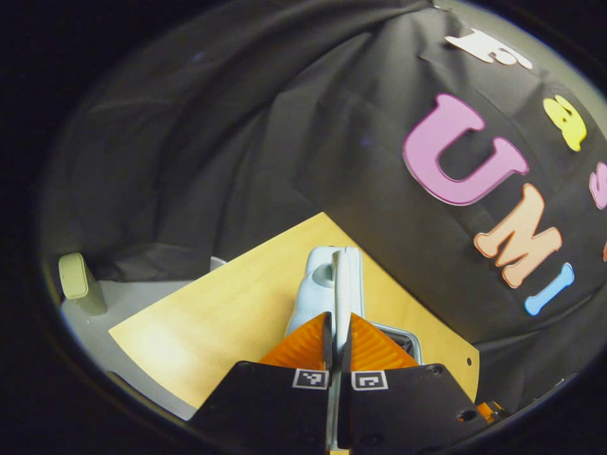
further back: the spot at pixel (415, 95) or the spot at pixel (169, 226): spot at pixel (169, 226)
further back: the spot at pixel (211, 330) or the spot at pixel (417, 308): spot at pixel (417, 308)
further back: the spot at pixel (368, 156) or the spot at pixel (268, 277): spot at pixel (368, 156)
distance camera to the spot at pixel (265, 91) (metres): 0.508
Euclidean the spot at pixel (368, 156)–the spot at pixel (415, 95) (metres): 0.264
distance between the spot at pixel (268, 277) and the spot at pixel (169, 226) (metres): 0.541
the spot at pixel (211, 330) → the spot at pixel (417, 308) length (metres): 0.683
